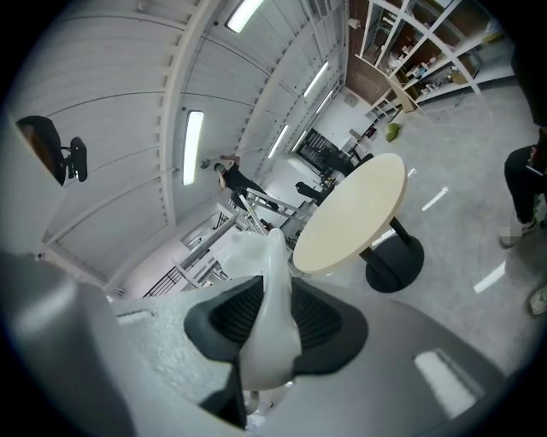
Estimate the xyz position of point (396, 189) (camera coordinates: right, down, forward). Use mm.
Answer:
(425, -93, 364)

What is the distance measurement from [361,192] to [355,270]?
2.895ft

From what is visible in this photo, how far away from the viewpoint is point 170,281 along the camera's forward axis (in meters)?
5.104

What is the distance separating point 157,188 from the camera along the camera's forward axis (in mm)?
1556

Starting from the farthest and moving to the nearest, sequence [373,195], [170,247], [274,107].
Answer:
1. [170,247]
2. [274,107]
3. [373,195]

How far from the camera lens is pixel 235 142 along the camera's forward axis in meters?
2.544

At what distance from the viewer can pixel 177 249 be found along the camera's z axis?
615.1 cm

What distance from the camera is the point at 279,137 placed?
3.337 m

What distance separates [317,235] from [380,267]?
432mm

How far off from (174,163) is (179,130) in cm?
51.3

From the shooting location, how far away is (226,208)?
3.279 metres

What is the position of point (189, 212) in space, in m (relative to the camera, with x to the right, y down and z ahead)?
(-2.044, -0.065, 2.684)

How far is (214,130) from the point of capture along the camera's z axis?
1.810 m

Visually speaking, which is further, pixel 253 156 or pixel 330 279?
pixel 253 156

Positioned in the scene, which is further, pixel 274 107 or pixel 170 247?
pixel 170 247

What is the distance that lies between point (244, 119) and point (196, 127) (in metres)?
1.382

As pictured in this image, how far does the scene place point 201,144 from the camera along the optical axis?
1.790 meters

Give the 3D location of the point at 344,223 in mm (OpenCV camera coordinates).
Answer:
(326, 41, 592)

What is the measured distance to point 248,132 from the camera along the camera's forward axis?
98.20 inches

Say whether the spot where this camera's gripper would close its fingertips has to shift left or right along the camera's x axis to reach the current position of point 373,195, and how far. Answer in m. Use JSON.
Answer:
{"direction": "right", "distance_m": 0.436}

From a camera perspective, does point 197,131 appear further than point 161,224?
No

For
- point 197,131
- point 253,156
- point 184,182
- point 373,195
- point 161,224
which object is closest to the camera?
point 373,195

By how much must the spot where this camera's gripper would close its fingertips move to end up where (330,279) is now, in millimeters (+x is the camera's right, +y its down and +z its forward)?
(621, 697, 1244)

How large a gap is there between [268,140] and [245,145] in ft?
4.421

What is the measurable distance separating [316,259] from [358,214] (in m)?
0.281

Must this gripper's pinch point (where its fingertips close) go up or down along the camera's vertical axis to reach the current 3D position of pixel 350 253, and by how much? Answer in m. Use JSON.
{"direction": "down", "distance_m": 0.076}

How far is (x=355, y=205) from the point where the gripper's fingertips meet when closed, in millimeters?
648
